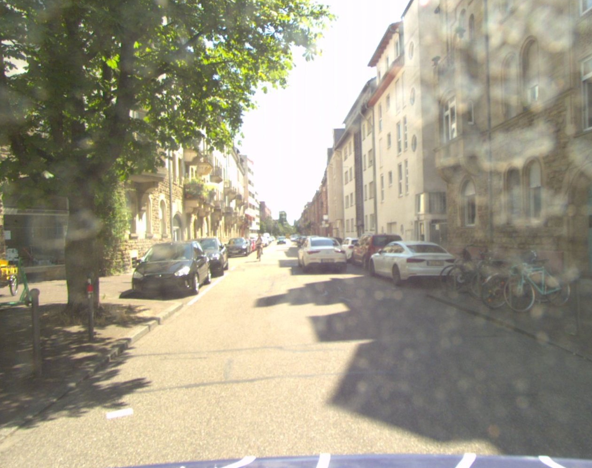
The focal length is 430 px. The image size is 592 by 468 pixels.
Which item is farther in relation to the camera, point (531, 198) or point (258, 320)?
point (531, 198)

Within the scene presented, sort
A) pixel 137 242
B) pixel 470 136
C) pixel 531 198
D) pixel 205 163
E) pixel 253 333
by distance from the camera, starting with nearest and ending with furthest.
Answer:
1. pixel 253 333
2. pixel 531 198
3. pixel 470 136
4. pixel 137 242
5. pixel 205 163

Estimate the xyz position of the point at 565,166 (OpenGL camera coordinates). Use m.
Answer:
(7.76, 1.94, -11.73)

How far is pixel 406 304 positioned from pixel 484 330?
9.72ft

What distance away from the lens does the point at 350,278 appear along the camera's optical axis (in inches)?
627

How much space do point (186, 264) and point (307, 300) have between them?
4003mm

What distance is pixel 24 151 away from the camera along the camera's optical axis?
6.76 metres

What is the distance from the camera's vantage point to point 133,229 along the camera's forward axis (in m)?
21.2

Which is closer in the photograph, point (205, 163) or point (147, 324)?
point (147, 324)

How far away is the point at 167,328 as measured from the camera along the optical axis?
8.59m

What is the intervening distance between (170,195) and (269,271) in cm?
1123

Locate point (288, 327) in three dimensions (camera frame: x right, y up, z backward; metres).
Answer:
(-0.09, -1.75, -8.01)

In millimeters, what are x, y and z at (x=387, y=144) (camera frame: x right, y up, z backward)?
(6941, 6649, -31468)

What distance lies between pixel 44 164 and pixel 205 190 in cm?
2505

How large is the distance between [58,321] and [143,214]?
14231 mm

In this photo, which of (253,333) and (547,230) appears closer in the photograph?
(253,333)

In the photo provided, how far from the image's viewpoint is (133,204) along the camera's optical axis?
21.2m

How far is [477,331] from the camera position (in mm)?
7180

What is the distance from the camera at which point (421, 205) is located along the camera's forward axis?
25.2 meters

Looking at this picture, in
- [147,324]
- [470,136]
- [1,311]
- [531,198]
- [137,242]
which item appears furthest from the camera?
[137,242]

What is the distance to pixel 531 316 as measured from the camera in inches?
301

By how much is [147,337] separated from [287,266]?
14.3 metres

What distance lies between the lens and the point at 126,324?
8.20 meters
